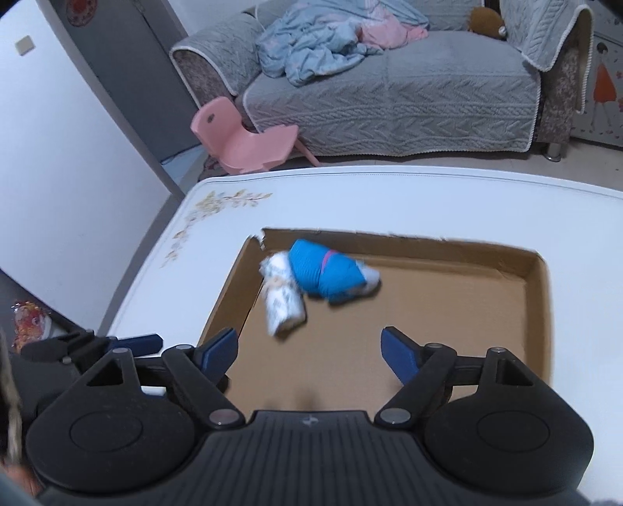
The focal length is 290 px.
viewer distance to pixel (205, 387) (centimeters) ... 7
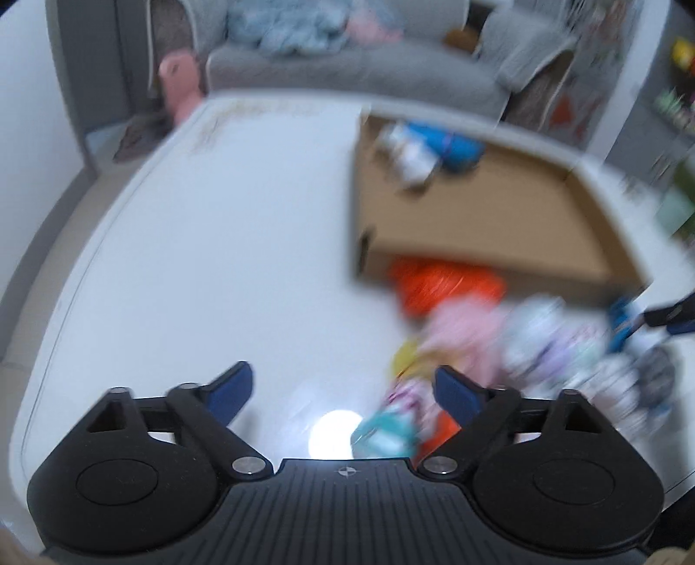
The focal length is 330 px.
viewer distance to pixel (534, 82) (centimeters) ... 87
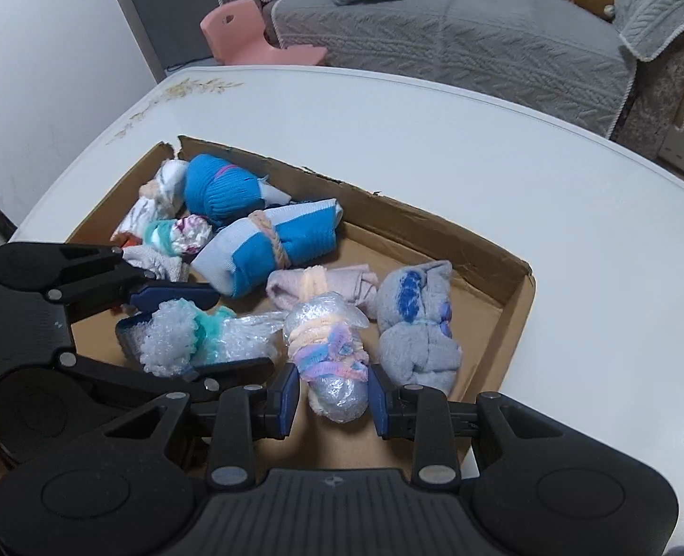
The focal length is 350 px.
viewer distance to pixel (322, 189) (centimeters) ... 20
